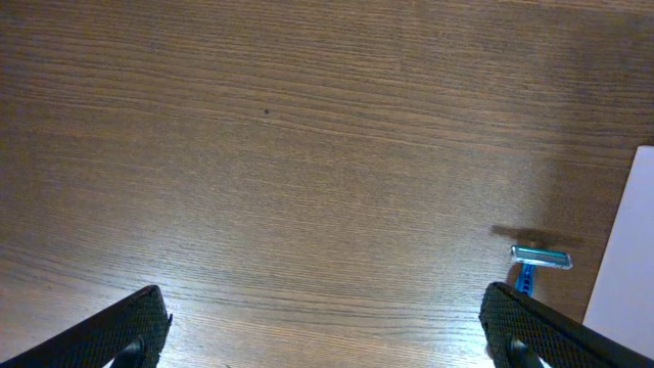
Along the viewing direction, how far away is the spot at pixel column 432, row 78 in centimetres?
24.4
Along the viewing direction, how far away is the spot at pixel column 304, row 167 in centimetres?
26.7
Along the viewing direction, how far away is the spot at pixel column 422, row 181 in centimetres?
26.1
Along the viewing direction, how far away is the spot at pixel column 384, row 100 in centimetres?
25.1
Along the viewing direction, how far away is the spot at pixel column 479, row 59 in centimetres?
23.9
